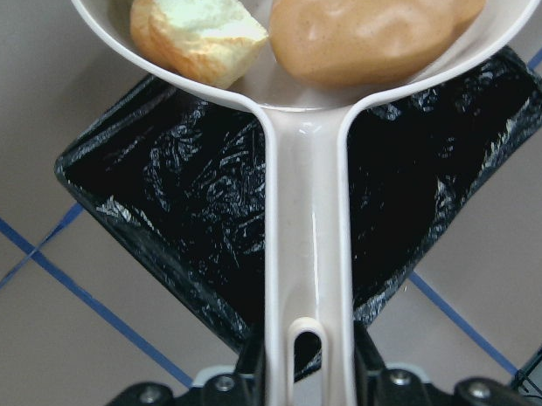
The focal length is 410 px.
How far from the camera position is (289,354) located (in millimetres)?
146

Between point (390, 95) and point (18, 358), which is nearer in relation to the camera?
point (390, 95)

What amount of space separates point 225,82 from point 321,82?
0.049 meters

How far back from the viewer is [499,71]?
12.20 inches

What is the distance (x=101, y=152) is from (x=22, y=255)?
0.583ft

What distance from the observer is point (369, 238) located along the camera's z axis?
1.039ft

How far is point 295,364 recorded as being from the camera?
248 millimetres

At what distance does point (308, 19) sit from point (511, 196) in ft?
1.136

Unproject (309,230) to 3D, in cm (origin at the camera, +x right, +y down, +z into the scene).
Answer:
(1.5, 1.1, 15.9)

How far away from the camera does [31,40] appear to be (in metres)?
0.381

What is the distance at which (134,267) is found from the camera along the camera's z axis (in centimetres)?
40.3

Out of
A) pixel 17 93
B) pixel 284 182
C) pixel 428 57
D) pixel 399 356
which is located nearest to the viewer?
pixel 284 182

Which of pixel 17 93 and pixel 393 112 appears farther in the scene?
pixel 17 93

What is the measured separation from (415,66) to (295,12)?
65 mm

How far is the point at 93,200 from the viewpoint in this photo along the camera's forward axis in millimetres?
264

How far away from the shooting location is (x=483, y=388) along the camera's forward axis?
101 mm

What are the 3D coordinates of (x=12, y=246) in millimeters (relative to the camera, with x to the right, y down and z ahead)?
(-248, 42, 390)

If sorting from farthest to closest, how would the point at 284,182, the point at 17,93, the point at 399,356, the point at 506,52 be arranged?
the point at 399,356 → the point at 17,93 → the point at 506,52 → the point at 284,182

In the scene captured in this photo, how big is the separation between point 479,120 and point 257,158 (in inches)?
6.85

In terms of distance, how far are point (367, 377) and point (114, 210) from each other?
0.198m

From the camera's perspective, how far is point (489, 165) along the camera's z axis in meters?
0.304

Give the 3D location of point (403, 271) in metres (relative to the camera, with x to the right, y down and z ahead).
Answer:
(0.098, 0.051, 0.299)
